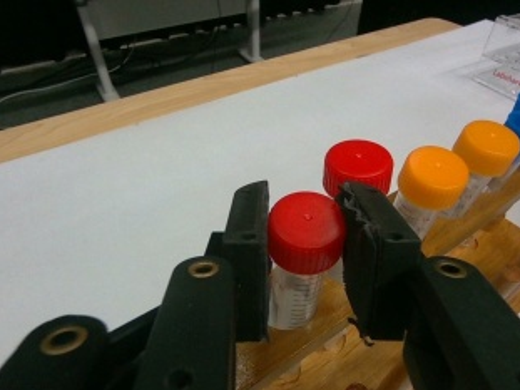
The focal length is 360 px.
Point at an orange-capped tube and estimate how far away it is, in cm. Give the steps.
Pixel: (432, 183)
Edge pixels: (403, 164), (450, 207)
Size in pixels = sqrt((450 - 403)^2 + (207 - 164)^2) = 64 px
Physical size ≈ 2.1 cm
Distance from the camera = focal length * physical size / size in pixels = 360 * 2.1 / 64 = 11.8 cm
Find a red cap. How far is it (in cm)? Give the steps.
Pixel: (306, 221)
Edge pixels: (305, 193), (305, 273)
Size in pixels = 273 - 193 = 80 px
Physical size ≈ 2.1 cm
Distance from the camera = focal length * physical size / size in pixels = 360 * 2.1 / 80 = 9.4 cm
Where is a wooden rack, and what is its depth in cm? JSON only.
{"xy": [291, 359], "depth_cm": 11.7}
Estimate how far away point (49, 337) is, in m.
0.056
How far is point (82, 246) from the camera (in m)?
0.252
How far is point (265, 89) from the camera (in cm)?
42.1
